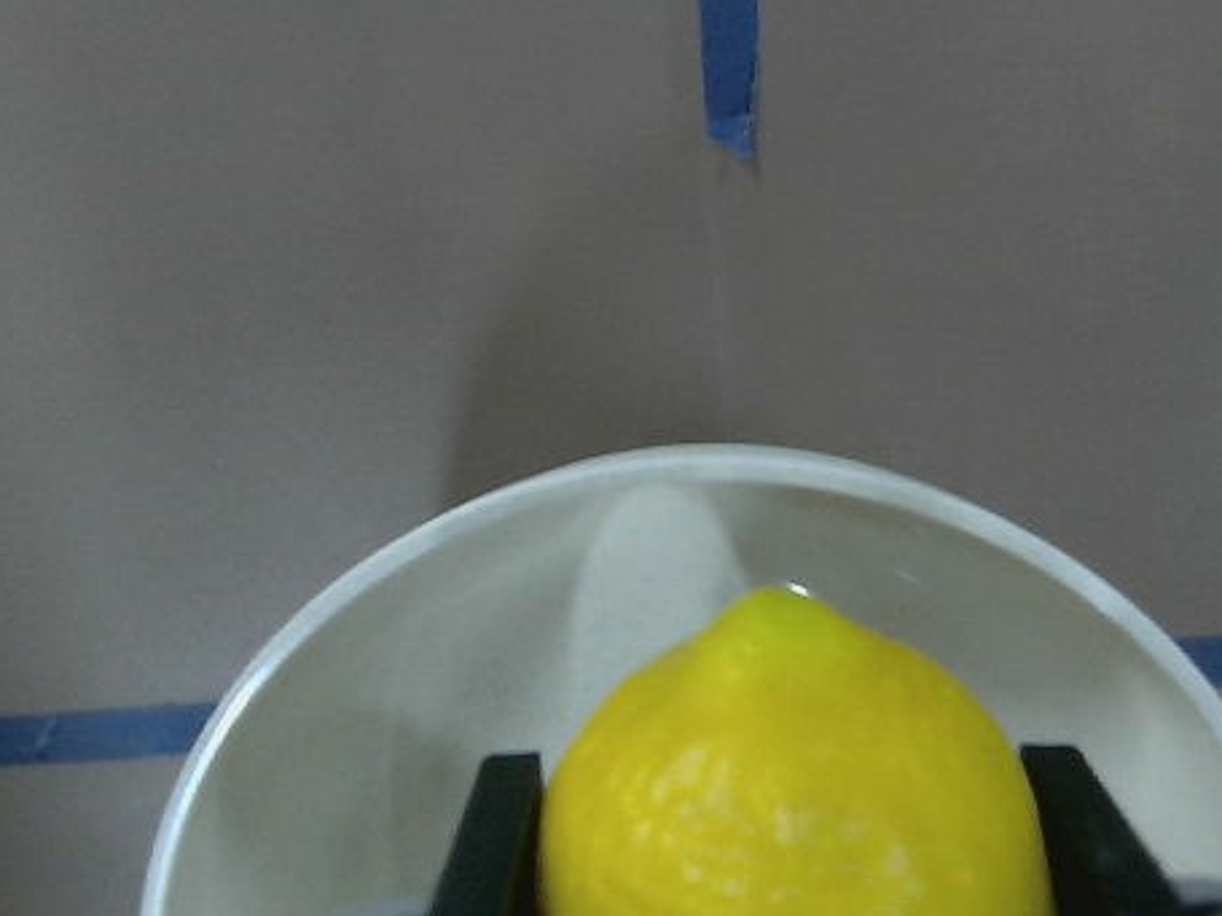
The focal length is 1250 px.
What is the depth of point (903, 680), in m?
0.145
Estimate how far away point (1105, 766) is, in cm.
21.1
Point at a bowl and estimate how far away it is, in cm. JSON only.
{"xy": [474, 643], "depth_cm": 20.3}
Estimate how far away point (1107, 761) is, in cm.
21.1
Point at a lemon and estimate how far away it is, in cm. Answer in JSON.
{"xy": [790, 820], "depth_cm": 12.6}
